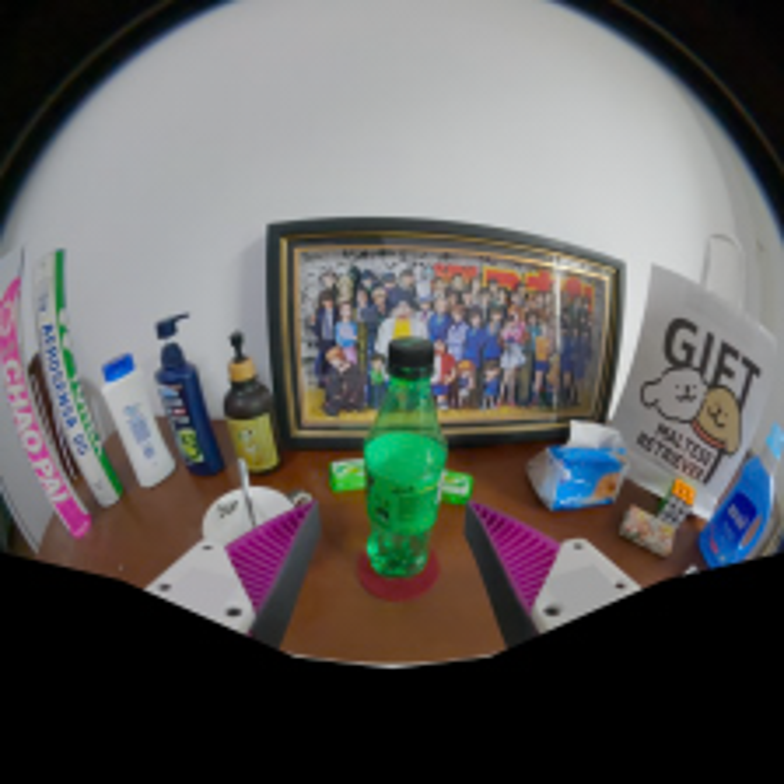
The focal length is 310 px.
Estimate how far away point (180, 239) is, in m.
0.40
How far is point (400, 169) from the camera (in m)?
0.39
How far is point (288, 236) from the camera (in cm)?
37.5
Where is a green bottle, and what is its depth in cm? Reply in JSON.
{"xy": [407, 446], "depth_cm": 20.3}
